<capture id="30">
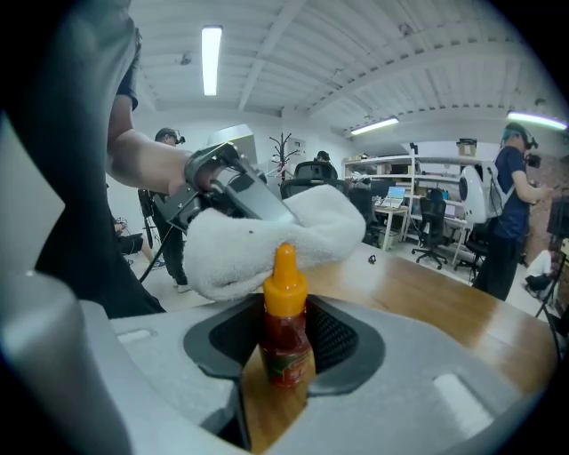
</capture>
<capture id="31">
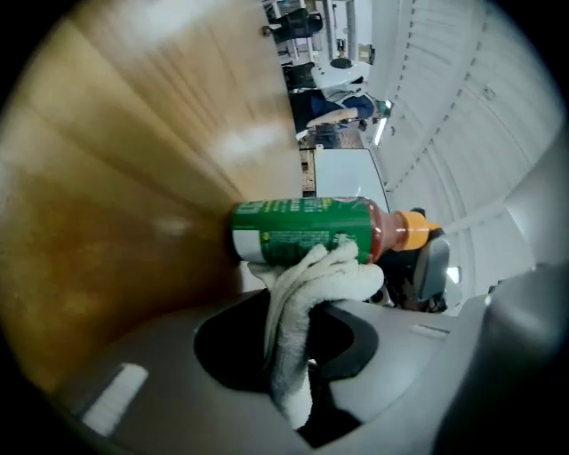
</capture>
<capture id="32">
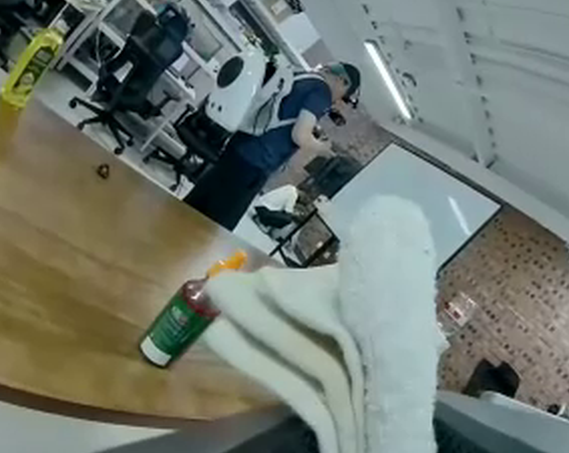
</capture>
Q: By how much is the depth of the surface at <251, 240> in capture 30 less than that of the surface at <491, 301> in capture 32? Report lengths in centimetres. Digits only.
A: 245.2
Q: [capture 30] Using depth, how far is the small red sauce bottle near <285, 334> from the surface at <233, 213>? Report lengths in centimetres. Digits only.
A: 12.5
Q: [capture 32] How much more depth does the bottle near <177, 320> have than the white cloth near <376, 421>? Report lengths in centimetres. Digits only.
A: 28.8
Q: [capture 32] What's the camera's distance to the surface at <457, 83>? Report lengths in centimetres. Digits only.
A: 261.1
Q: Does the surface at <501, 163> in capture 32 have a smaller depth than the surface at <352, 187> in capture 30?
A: no
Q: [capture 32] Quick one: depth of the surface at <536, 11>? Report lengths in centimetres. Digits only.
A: 142.1
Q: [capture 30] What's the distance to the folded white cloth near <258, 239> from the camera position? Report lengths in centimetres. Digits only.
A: 7.8
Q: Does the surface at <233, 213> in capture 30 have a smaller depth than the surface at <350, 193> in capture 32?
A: yes
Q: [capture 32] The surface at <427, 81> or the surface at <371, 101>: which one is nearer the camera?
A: surface at <427, 81>
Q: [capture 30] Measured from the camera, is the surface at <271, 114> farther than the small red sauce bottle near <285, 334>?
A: yes
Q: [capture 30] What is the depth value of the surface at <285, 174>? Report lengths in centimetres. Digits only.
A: 170.8
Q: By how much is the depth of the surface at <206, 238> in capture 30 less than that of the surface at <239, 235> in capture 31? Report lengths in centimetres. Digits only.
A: 2.5
